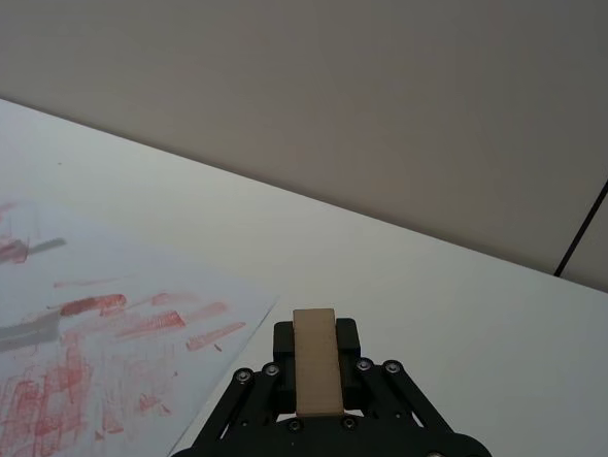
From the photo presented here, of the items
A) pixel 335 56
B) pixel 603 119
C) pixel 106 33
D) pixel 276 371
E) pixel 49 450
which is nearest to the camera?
pixel 276 371

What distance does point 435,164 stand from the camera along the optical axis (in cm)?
37.5

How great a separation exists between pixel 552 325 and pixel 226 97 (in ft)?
1.205

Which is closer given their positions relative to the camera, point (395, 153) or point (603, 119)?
point (603, 119)

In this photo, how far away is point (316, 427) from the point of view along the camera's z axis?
108 mm

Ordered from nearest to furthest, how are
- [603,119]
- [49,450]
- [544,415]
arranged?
1. [49,450]
2. [544,415]
3. [603,119]

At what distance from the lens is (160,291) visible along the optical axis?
0.987 ft

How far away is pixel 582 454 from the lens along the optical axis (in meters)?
0.228

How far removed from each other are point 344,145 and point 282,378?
0.295 metres

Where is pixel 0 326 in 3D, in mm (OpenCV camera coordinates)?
(-200, 64, 265)

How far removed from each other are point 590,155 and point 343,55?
22.4cm

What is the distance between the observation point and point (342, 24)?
0.353 metres

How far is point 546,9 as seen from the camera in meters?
0.296

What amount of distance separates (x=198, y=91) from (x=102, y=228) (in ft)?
0.596

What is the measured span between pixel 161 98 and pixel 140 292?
259 mm

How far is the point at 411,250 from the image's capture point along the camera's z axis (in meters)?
0.365

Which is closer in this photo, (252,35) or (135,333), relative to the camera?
(135,333)

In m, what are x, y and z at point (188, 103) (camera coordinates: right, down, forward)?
(-0.129, -0.139, 0.451)

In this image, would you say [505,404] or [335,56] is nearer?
[505,404]

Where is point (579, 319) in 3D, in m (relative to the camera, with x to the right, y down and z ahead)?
(0.217, 0.071, 0.314)

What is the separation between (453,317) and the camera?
306 millimetres

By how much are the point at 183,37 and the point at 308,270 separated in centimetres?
27.8

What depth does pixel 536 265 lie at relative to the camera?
0.382 meters
